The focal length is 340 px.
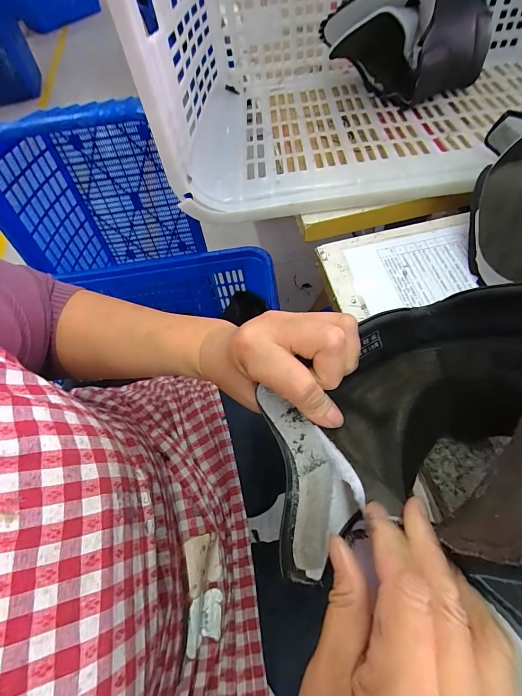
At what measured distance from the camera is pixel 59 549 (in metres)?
0.18

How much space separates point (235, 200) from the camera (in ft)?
1.75

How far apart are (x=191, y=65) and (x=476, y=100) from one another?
0.52 m

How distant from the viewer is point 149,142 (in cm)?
110.6

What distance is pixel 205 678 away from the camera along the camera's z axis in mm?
316

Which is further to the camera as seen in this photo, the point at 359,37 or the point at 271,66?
the point at 271,66

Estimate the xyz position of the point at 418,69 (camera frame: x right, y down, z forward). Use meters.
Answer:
(0.266, -0.471, 0.563)

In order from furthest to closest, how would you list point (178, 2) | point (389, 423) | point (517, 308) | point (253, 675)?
point (178, 2) > point (253, 675) > point (389, 423) > point (517, 308)

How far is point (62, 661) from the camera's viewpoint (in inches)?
6.13

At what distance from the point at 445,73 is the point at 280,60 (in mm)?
319

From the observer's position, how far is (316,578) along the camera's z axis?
208mm

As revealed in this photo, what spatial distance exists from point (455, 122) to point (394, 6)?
0.21 meters

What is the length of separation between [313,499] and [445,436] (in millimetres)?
179

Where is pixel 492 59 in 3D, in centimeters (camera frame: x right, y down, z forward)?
(48.5, -60.4, 69.2)

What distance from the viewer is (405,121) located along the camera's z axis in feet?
1.95

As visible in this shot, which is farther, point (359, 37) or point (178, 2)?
point (359, 37)

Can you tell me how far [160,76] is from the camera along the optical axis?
410 millimetres

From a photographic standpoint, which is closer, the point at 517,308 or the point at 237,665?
the point at 517,308

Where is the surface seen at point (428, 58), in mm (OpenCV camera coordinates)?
(277, -479, 549)

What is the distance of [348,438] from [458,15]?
2.455 feet

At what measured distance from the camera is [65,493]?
0.606 feet

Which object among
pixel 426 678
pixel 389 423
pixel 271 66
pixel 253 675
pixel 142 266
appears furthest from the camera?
pixel 142 266

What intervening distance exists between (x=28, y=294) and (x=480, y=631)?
1.220 feet
